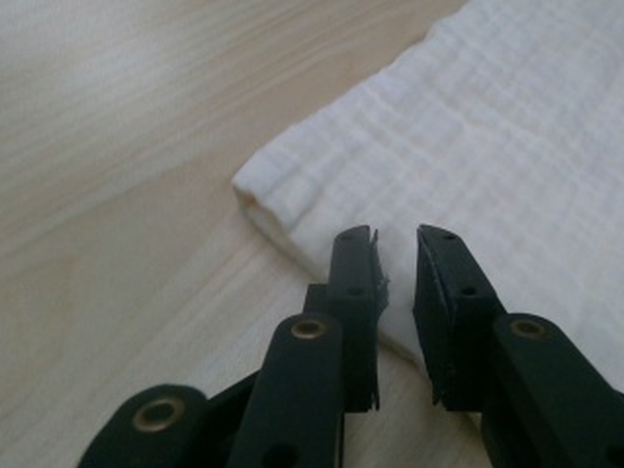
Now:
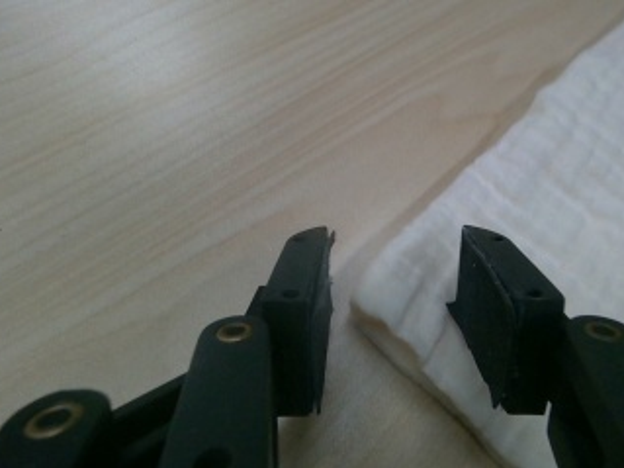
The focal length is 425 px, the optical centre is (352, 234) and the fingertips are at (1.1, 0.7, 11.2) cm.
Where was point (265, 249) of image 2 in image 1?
[172, 195]
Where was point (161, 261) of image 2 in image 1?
[67, 209]
